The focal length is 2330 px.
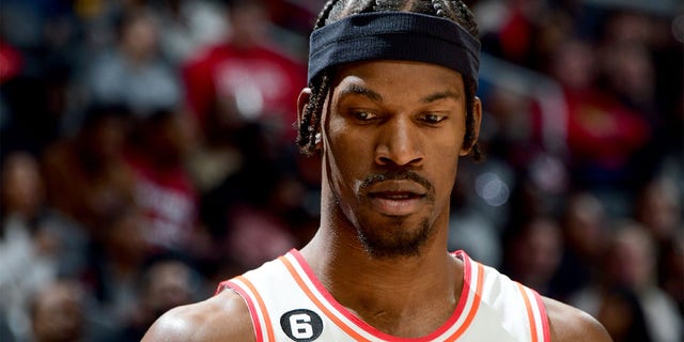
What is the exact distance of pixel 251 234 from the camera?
15.1 m

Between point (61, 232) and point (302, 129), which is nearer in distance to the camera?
point (302, 129)

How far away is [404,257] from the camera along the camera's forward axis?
632 cm

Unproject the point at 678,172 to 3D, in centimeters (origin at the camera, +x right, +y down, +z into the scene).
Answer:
(286, 1, 1980)

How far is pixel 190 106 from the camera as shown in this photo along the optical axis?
649 inches

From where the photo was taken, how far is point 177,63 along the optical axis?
16.9m

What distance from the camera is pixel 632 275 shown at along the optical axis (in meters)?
15.6

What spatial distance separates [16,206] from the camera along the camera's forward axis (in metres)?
13.6

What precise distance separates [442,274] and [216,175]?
9.21 meters

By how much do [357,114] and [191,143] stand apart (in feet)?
31.9

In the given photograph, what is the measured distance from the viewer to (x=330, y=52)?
6.30 meters

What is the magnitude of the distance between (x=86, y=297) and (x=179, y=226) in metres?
1.57

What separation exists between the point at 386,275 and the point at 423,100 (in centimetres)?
59

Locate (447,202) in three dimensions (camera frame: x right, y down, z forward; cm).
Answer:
(29, 9, 639)

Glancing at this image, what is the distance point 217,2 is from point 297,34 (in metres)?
1.12

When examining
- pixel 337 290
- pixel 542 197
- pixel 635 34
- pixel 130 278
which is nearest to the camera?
pixel 337 290

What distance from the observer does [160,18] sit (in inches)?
688

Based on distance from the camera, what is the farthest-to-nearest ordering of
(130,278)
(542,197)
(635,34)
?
1. (635,34)
2. (542,197)
3. (130,278)

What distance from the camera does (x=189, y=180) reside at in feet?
51.4

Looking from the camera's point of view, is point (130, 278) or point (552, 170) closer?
point (130, 278)

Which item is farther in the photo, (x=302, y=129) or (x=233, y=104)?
(x=233, y=104)

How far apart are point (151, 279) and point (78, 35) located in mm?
3516

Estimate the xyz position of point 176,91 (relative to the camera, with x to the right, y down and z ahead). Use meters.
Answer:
(-1.17, -0.56, 16.52)
